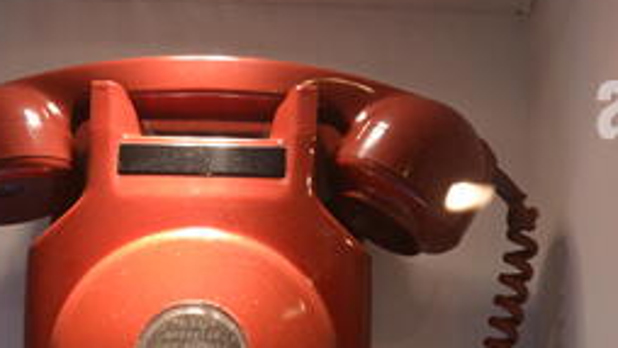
Need depth of the red wall-mounted telephone seen at (239, 276) from the camera.
=> 77.6 cm
distance from camera to point (173, 334)?
=> 76.5 cm
From the camera, how far is point (188, 293)?
=> 77.1 cm
Give me the depth of the handset earpiece seen at (409, 174).
=> 79.4 cm
What's the depth of point (451, 81) in this frame?
=> 90.3 cm
Can you estimate how far point (451, 81) is from the red wall-mounted telephone seen at (239, 276)?
=> 18.7 cm
